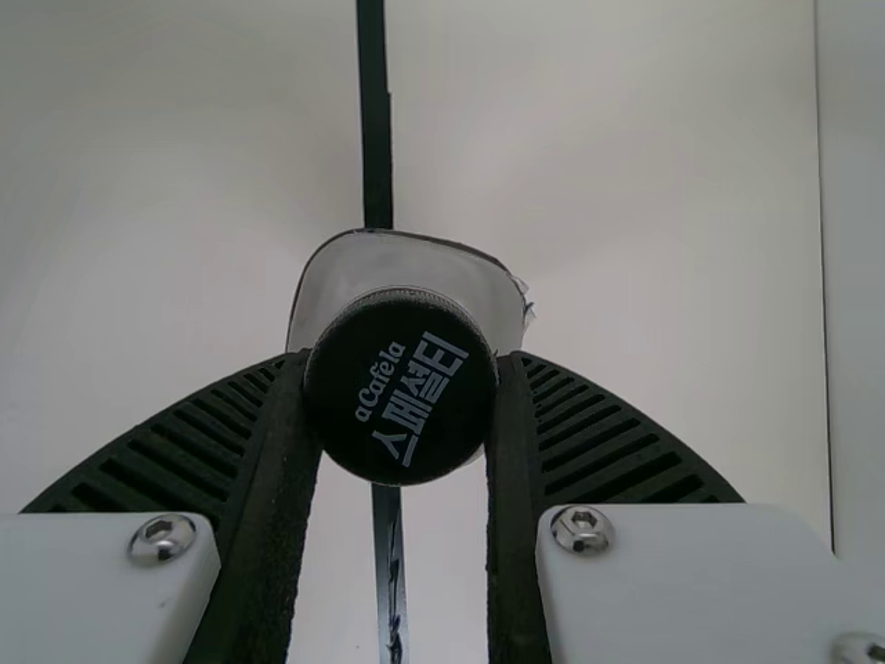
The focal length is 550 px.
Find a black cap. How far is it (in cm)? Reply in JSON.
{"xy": [401, 376], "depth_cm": 10.7}
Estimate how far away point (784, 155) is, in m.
0.380
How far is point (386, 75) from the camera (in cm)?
34.9
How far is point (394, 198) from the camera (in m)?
0.349
